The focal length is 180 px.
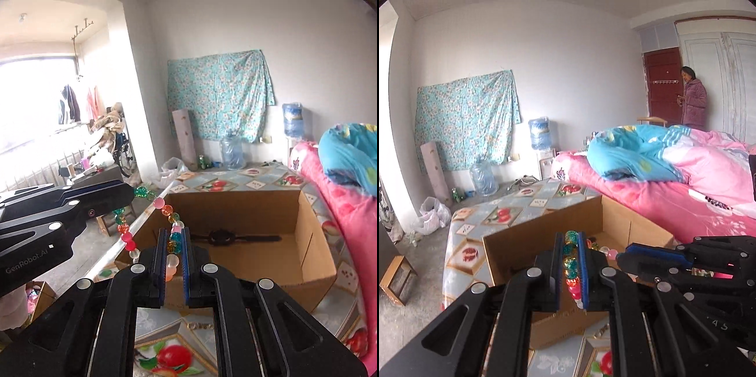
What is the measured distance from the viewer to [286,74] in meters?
1.523

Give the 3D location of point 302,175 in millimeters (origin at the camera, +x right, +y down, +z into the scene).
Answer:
(487, -54, 647)

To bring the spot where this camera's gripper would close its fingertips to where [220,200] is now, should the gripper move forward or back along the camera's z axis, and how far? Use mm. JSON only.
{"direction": "forward", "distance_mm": 264}

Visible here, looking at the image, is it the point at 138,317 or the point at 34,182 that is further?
the point at 34,182

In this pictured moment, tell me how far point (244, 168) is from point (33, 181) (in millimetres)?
2780

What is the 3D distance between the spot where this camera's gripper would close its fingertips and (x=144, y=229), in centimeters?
21.9

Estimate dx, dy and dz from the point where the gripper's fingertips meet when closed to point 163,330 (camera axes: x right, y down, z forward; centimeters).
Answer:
(-3.0, 20.1, 9.8)

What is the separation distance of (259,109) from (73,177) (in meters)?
2.158

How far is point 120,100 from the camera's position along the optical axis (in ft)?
6.931

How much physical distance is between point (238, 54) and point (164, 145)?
4.870ft

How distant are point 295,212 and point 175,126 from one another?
1974 millimetres

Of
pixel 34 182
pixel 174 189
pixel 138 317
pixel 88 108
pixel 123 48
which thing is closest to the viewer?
pixel 138 317

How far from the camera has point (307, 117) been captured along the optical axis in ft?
5.429

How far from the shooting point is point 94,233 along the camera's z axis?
4.429 ft

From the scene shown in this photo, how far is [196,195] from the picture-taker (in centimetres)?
40.4

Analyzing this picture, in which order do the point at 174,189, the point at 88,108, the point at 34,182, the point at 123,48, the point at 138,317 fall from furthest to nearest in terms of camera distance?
1. the point at 88,108
2. the point at 34,182
3. the point at 123,48
4. the point at 174,189
5. the point at 138,317

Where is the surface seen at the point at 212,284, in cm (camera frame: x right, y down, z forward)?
(1.2, 4.6, 7.7)

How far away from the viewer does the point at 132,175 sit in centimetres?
222.3

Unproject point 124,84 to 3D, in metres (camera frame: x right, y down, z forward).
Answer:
(-0.703, -1.188, 1.682)

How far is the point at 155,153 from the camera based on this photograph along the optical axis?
1.956 meters

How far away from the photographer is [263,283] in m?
0.071

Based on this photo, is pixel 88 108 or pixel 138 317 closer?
pixel 138 317

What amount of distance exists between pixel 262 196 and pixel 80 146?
280.6 centimetres

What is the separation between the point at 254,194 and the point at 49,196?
0.358 metres

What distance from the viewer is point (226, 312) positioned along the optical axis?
55 millimetres

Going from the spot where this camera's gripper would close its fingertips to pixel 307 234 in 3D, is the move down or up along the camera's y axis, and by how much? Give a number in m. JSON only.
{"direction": "down", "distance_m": 0.048}

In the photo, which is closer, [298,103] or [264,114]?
[298,103]
